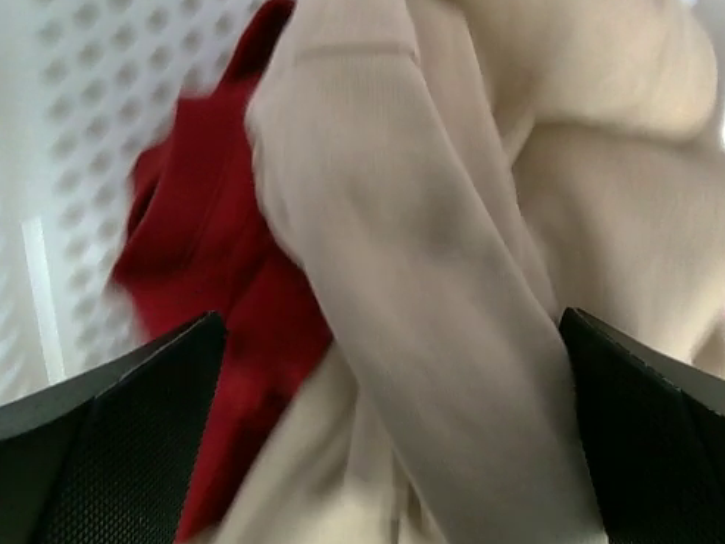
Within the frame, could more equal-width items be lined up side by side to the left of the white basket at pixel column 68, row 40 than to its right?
no
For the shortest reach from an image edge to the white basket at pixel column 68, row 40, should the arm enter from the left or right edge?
left
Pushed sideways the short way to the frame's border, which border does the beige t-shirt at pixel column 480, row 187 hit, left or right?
right
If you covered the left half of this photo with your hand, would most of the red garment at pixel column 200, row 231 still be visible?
no
